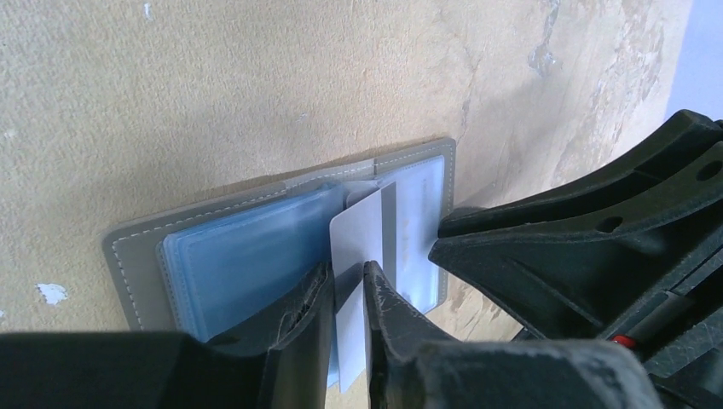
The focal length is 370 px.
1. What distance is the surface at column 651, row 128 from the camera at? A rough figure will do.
45 centimetres
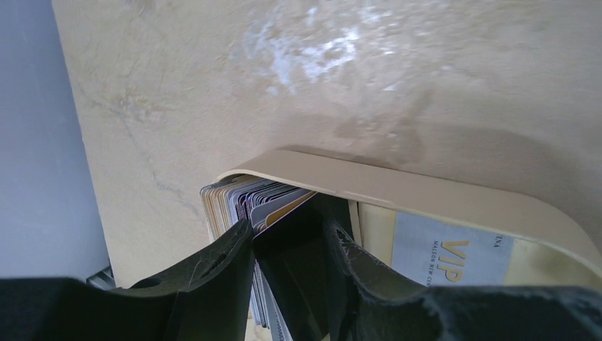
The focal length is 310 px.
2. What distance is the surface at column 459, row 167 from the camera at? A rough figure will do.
15 centimetres
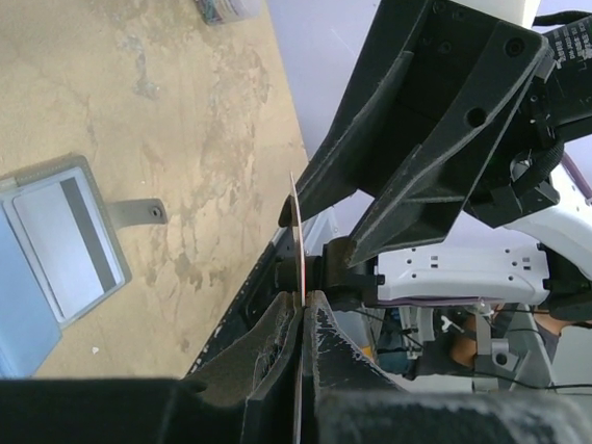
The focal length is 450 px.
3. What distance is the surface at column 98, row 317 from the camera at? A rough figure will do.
34 centimetres
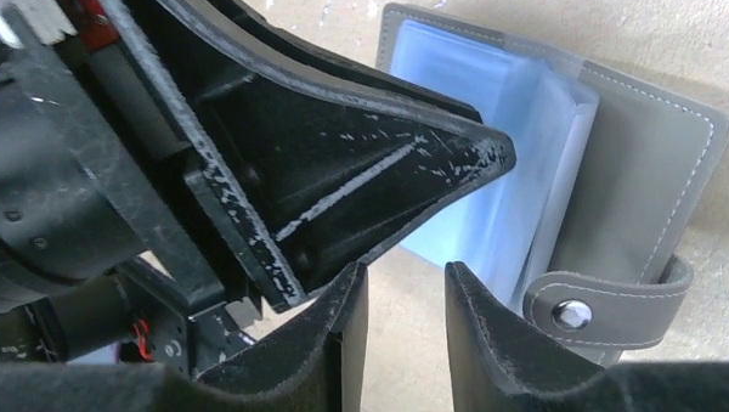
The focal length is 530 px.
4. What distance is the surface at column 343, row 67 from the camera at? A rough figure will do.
16 centimetres
